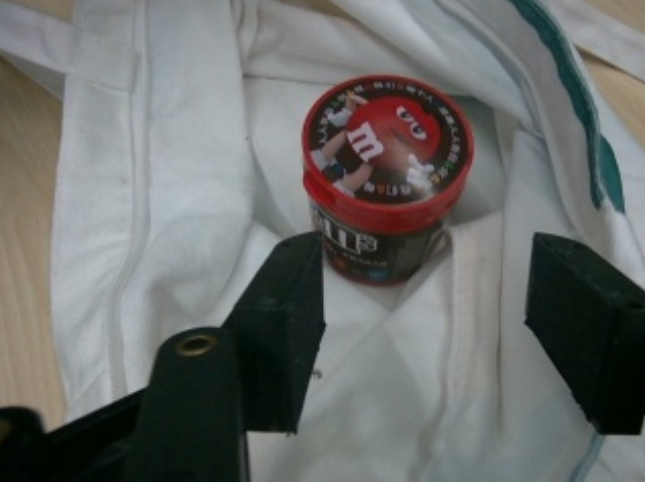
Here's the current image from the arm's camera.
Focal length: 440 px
### As the camera sees it, how much left or right, up or down, and forward or back does the red lid at (387, 135) need to travel to get to the bag at (198, 72)? Use centimetres.
left: 10.2, then up: 5.2, then forward: 7.6

### Is the red lid too wide to fit between the fingers when they open to 12 centimeters? Answer yes or no.
No

